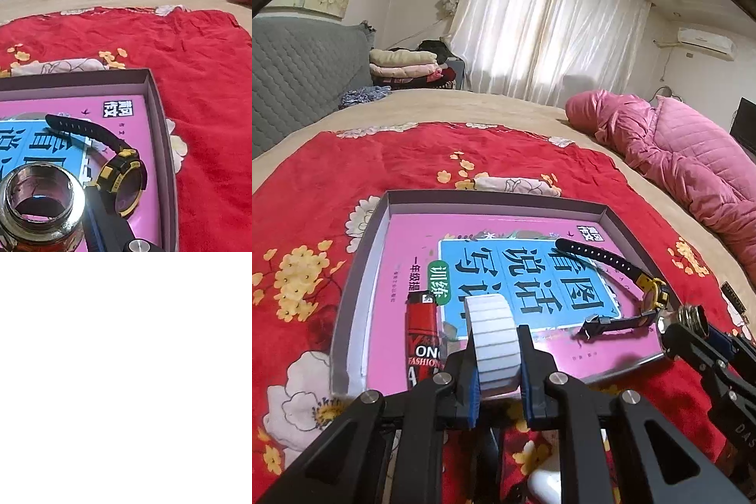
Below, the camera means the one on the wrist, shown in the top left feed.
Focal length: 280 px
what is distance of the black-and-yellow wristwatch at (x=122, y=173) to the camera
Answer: About 6.3 inches.
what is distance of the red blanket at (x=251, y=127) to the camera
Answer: About 10.6 inches.
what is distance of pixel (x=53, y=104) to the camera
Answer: About 12.2 inches.
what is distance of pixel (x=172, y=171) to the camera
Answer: About 6.9 inches.
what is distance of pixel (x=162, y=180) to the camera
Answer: About 7.7 inches.
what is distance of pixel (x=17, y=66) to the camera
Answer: About 16.1 inches.
